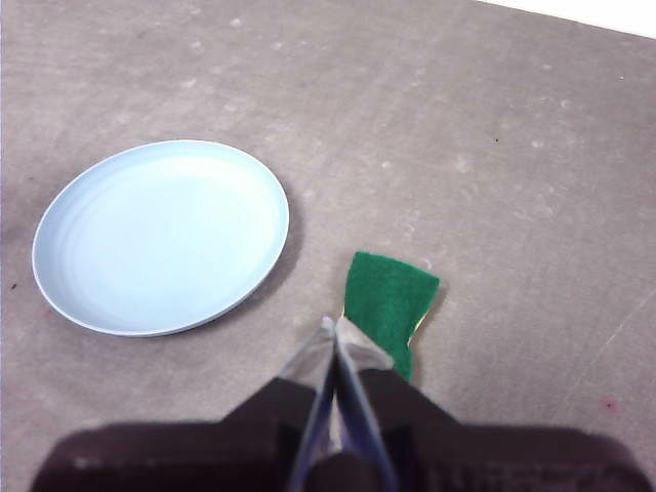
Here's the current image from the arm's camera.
[request] The spot at (383, 25) and the spot at (239, 330): which one is nearer to the camera? Tell me briefly.
[reply] The spot at (239, 330), it seems.
[request] does the spot at (154, 252) sit further than 16 cm away from the lens
Answer yes or no.
[reply] Yes.
[request] From where this photo was taken, how far away is the spot at (399, 256), in centimetres? Tell me briefly.
[reply] Roughly 39.7 cm.
[request] Camera distance of the spot at (219, 208), in centimetres? Tell me briefly.
[reply] That's 41.9 cm.
[request] Work out how far the spot at (350, 360) is from the camera's viewpoint. I need it in centimetres. Tell me briefly.
[reply] Depth: 10.4 cm.
